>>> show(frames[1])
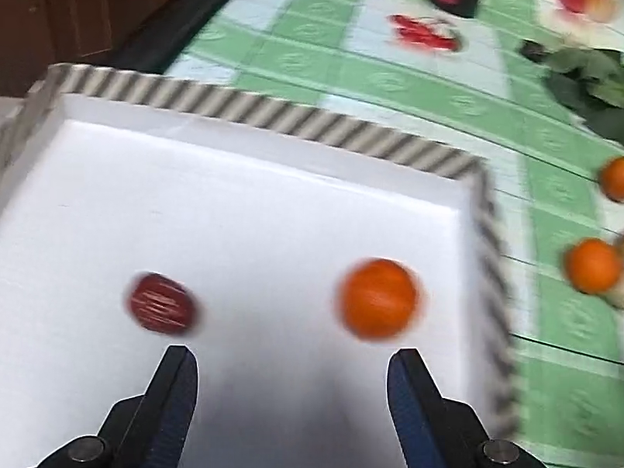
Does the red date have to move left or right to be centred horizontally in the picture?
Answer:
Right.
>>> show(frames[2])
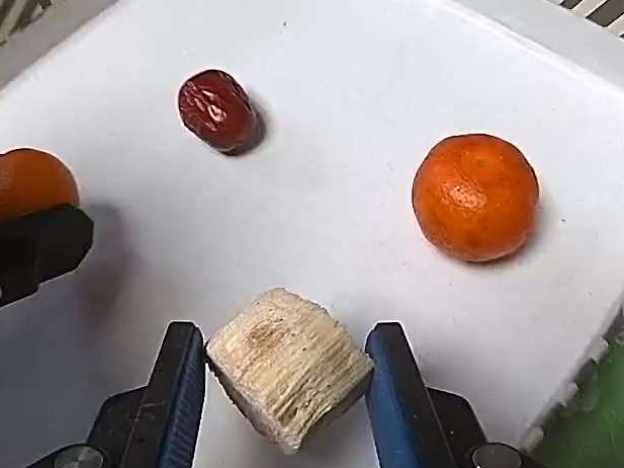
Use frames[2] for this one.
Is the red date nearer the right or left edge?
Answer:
Left.
